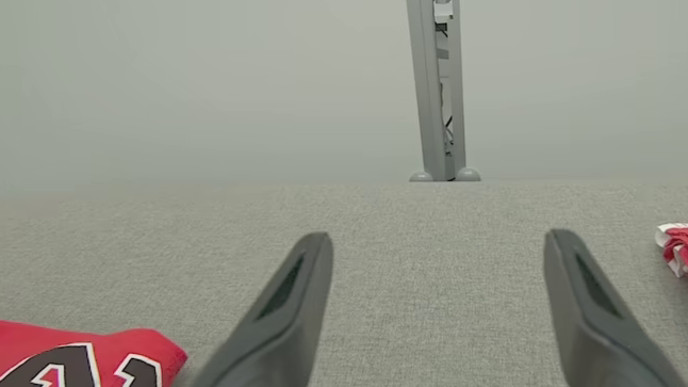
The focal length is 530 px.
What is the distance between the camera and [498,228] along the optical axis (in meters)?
0.41

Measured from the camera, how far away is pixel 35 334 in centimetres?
33.5

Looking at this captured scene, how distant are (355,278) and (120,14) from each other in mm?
645

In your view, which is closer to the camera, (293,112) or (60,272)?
(60,272)

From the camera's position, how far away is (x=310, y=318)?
0.09 m

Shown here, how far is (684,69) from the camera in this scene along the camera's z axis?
662 millimetres

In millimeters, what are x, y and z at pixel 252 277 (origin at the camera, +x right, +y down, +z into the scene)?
(-66, 61, 402)

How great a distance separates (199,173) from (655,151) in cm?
72.9

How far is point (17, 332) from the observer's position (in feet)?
1.10

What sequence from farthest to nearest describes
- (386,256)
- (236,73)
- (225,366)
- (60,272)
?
(236,73) → (60,272) → (386,256) → (225,366)

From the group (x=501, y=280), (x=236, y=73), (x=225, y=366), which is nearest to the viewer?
(x=225, y=366)

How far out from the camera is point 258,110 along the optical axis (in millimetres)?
848

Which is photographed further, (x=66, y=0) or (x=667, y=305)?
(x=66, y=0)

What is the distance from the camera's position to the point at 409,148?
32.35 inches

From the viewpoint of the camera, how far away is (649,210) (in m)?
0.41

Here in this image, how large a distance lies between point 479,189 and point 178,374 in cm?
30.1

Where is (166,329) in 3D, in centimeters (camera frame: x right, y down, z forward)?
(-11.4, 8.9, 36.4)

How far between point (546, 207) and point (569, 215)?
0.96 inches

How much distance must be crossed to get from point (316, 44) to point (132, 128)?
34.8cm

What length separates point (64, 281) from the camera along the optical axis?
446 mm

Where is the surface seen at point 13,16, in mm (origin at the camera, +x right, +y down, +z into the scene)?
(-494, -267, 870)

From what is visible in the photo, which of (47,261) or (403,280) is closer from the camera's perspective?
(403,280)

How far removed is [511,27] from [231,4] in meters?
0.40
